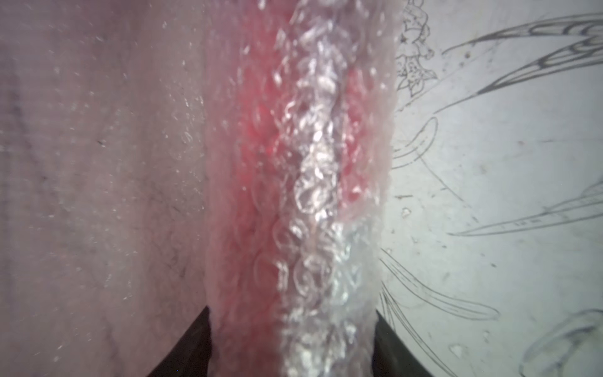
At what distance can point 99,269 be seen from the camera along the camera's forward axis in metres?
0.130

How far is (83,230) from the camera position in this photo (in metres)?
0.131

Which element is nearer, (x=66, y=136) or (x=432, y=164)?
(x=432, y=164)

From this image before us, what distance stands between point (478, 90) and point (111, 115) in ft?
0.641

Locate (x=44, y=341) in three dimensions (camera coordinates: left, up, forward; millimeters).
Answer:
(163, -96, 138)

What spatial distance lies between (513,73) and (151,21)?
18.6 cm

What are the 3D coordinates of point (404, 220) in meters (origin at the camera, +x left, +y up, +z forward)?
(-0.053, -0.016, 0.102)

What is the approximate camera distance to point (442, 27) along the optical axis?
9.8 cm

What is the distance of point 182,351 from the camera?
63 mm

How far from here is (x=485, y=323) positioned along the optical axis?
0.320 ft

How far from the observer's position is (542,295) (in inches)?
3.69

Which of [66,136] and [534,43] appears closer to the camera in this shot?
[534,43]

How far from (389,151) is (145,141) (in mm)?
134

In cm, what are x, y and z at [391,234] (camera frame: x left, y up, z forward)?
(-4.8, -2.3, 10.3)

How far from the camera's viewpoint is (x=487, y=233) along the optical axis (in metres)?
0.097

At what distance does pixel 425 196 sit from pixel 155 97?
0.500 feet

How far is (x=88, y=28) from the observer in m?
0.127

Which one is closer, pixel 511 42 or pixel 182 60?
pixel 511 42

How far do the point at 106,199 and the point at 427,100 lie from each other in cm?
18.4

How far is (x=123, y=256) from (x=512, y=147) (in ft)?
0.690

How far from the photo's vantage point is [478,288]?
0.098 metres
